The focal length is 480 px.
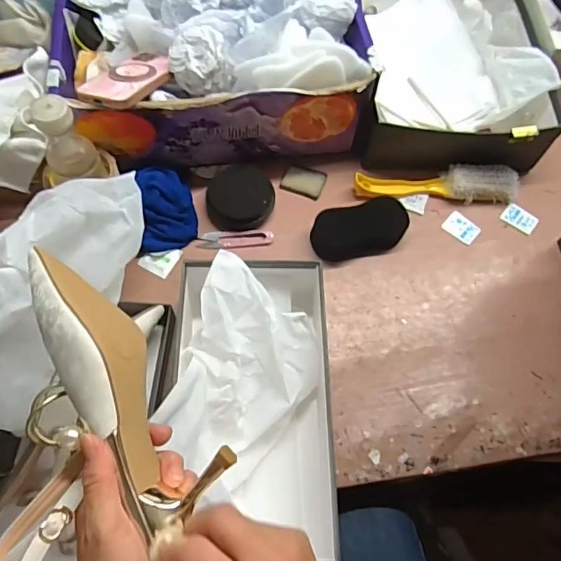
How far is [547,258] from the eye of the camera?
657 mm

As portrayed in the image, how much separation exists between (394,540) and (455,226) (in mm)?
406

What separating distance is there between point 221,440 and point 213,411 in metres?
0.04

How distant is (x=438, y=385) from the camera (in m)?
0.57

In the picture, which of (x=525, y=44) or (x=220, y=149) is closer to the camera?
(x=220, y=149)

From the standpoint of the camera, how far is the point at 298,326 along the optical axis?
52.2cm

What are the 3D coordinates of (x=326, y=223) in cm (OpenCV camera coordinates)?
(6.2, -7.7, 64.1)

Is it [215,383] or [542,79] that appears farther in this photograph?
[542,79]

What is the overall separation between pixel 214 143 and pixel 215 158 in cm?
3.1

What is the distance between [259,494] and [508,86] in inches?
25.16

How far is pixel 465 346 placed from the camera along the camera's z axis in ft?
2.00

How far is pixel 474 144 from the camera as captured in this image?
2.252 feet

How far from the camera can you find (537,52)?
2.239 ft

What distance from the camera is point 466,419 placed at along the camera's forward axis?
0.56m

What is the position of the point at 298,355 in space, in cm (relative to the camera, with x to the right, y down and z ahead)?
(1.9, 8.1, 52.5)

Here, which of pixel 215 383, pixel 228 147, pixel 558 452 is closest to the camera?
pixel 215 383

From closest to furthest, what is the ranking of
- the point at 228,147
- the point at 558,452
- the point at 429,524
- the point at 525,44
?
the point at 558,452
the point at 228,147
the point at 525,44
the point at 429,524

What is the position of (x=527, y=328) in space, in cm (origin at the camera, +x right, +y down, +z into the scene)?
(31.3, 6.0, 61.4)

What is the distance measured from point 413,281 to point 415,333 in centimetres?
7.1

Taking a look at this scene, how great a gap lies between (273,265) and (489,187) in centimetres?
34.5

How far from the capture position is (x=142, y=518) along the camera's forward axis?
0.30m

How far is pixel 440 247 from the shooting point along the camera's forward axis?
660mm
